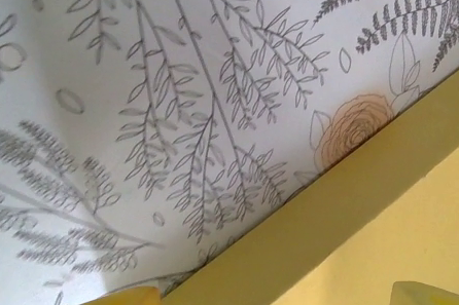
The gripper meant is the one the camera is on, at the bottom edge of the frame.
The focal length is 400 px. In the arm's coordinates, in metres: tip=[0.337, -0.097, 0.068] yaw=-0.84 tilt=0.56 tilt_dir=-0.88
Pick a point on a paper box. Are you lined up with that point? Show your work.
Paper box: at (447, 198)
Spot straight below the gripper: (189, 199)
Gap right in the picture ≈ 0.091 m
Gap up in the picture ≈ -0.014 m
Picture right, in the arm's axes = (cos(yaw), sin(yaw)) = (cos(-0.84), sin(-0.84)) = (0.667, -0.745)
Picture up, in the arm's axes = (-sin(yaw), cos(yaw)) = (0.745, 0.667)
Move = gap right × picture right + gap up × picture up = 0.091 × (0.667, -0.745) + (-0.014) × (0.745, 0.667) = (0.050, -0.077) m
New position = tip + move = (0.337, -0.097) + (0.050, -0.077) = (0.387, -0.174) m
Distance to move = √(0.050² + (-0.077)²) = 0.092 m
Lined up (within 0.02 m)? 0.092 ≥ 0.02, so no
